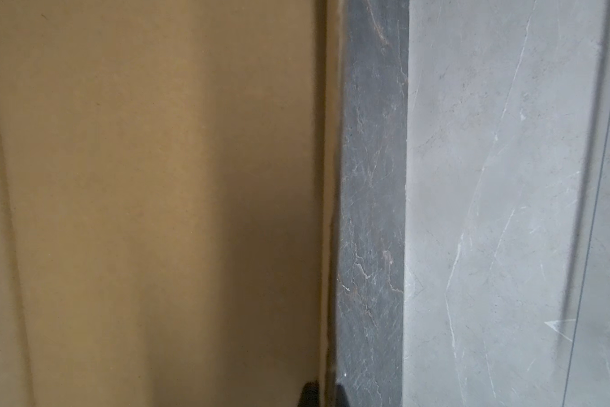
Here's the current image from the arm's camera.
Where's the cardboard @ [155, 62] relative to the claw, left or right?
left
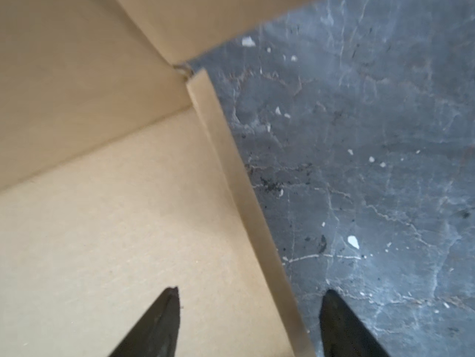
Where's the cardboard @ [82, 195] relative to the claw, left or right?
left
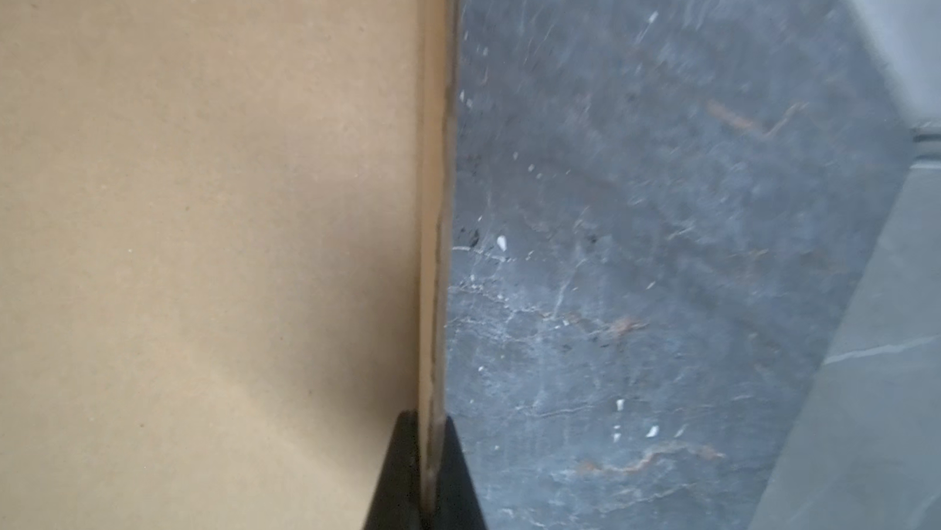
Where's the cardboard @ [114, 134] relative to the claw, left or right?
left
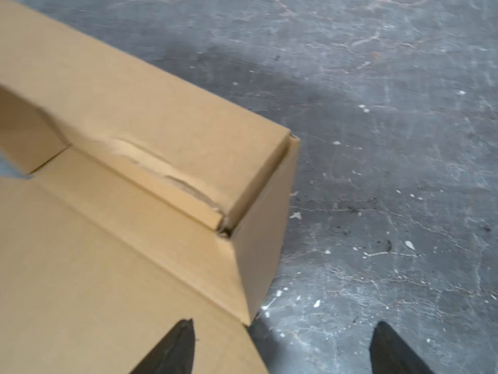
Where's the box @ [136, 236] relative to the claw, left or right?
left
